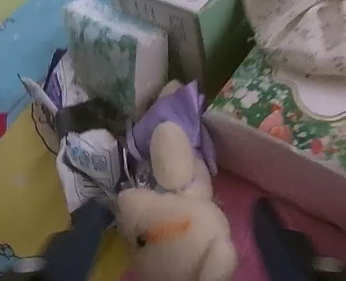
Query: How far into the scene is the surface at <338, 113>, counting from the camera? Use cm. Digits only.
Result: 10.2
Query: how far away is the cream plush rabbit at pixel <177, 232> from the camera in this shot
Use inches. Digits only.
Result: 4.0
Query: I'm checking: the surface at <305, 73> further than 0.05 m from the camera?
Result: Yes.
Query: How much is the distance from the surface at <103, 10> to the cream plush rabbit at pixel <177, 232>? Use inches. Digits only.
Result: 5.1
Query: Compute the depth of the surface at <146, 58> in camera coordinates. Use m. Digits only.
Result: 0.146
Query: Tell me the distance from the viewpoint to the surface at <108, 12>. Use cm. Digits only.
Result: 16.3
